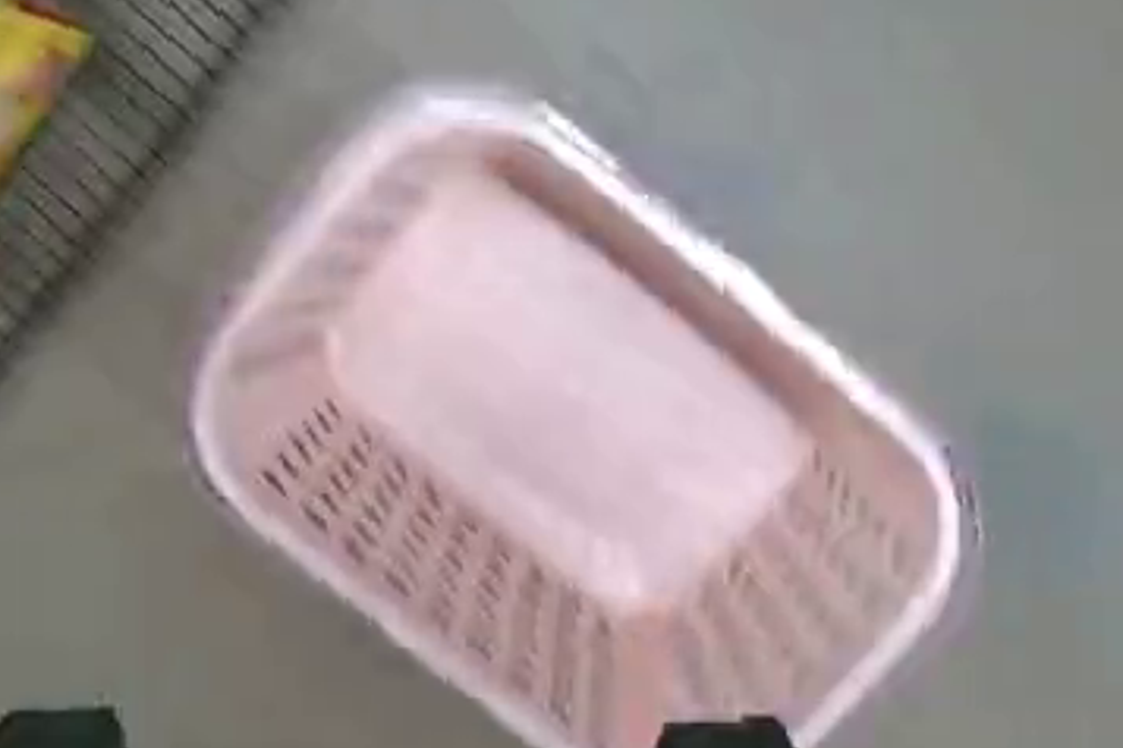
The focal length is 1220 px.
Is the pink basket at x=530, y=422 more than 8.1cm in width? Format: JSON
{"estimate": true}
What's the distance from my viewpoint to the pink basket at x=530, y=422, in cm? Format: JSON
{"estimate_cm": 63.3}
